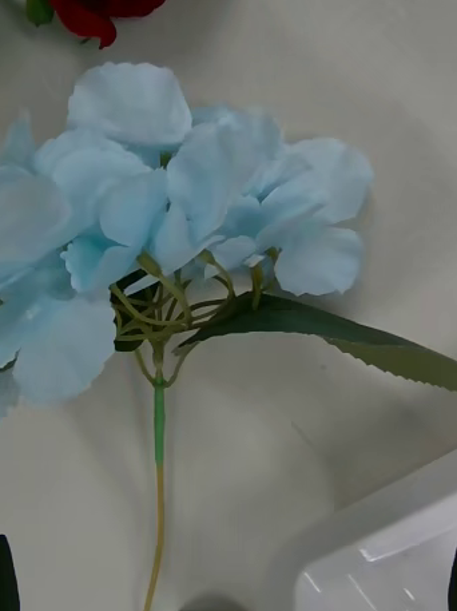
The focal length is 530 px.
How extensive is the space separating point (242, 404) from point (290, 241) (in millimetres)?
90

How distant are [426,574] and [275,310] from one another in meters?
0.138

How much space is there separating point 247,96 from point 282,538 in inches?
7.95

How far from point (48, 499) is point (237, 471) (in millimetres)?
109

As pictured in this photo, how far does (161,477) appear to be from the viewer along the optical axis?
246 mm

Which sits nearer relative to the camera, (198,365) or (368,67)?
(368,67)

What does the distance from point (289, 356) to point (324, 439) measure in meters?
0.041

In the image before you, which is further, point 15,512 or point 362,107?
point 15,512

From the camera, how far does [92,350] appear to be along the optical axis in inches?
5.33

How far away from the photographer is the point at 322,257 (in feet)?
0.619

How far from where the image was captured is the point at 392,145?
0.661ft

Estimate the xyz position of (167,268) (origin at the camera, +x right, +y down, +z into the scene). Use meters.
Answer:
(-0.018, -0.011, 0.158)

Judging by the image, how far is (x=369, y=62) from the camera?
0.644 feet

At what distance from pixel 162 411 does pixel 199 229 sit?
10.5cm

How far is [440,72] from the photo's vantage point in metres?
0.192

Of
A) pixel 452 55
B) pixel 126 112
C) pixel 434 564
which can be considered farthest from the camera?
pixel 434 564

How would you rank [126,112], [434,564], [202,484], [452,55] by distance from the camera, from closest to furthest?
[126,112], [452,55], [434,564], [202,484]

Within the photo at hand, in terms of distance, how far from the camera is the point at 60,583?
0.296 meters

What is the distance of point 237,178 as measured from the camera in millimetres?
156

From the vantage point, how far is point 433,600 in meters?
0.230

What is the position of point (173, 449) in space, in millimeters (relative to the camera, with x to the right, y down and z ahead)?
(-27, 70, 257)

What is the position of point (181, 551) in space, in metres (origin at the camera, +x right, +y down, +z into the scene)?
(-0.024, 0.126, 0.271)

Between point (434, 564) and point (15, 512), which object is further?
point (15, 512)
